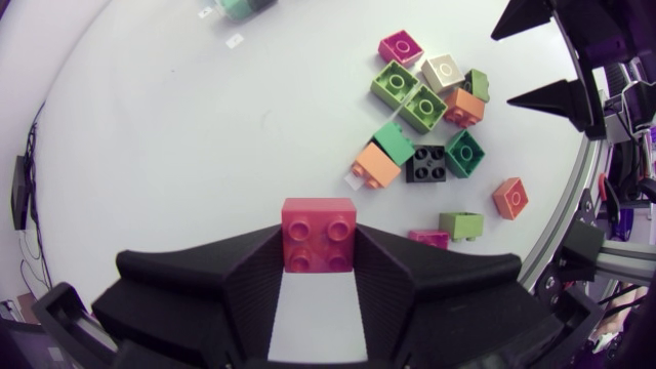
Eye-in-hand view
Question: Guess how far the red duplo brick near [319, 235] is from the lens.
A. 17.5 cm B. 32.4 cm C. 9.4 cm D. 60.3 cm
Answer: C

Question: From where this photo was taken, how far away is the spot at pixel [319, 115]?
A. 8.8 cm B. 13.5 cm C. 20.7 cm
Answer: C

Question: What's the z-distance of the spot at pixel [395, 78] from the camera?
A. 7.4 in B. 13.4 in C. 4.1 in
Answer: A

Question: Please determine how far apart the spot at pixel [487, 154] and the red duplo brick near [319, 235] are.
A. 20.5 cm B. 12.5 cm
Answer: A

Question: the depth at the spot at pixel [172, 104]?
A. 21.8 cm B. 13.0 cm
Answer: A

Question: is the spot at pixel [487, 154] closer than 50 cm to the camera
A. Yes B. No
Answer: A

